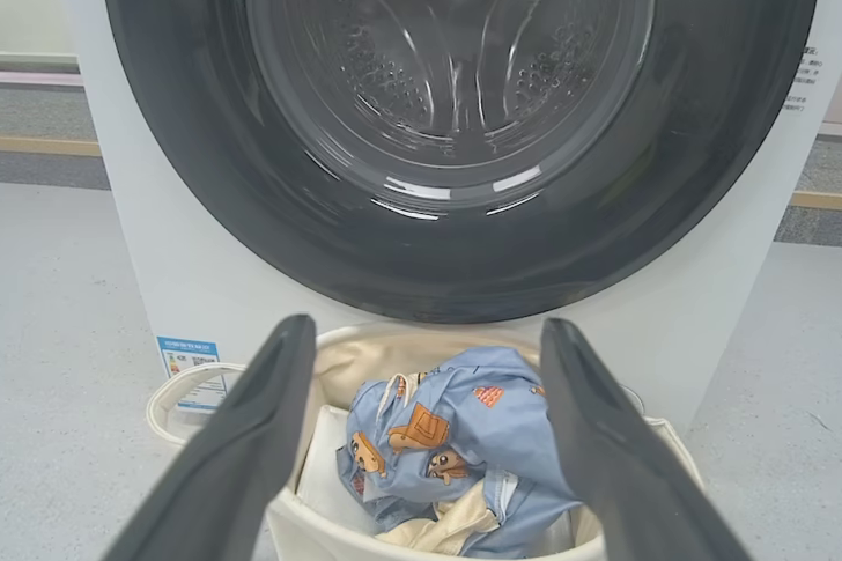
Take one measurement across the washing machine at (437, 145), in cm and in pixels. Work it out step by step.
Real span ≈ 60.7 cm
Opposite edges: (100, 145), (810, 145)
Apparent span = 810 − 100 = 710 px
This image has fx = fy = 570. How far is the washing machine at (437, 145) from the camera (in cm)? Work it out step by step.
Depth = focal length × real span ÷ apparent span = 570 × 60.7 ÷ 710 = 48.7 cm
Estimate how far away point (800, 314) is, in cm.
100.7
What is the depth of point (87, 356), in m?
0.853
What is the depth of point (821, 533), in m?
0.646
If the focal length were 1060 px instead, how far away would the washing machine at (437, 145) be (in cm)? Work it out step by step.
Depth = focal length × real span ÷ apparent span = 1060 × 60.7 ÷ 710 = 90.6 cm
